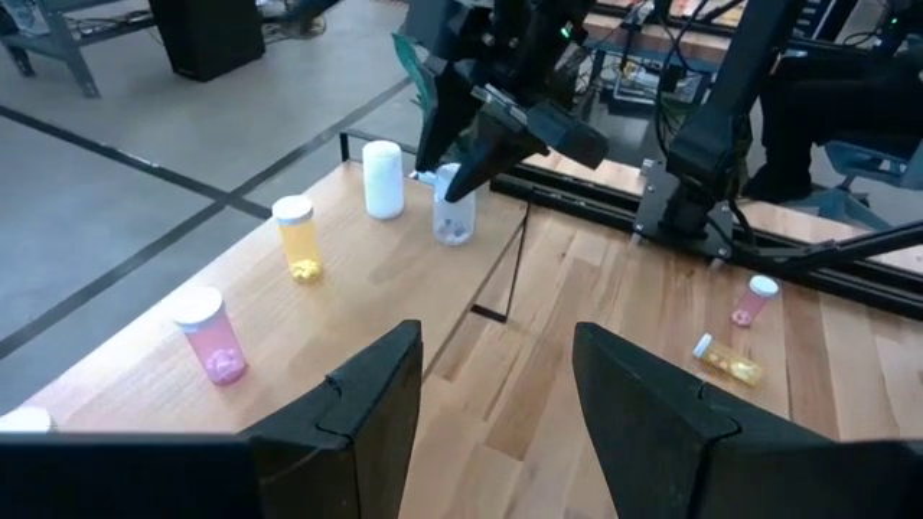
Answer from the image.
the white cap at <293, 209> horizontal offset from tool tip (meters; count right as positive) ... -0.128
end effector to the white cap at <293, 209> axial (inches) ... 8.5
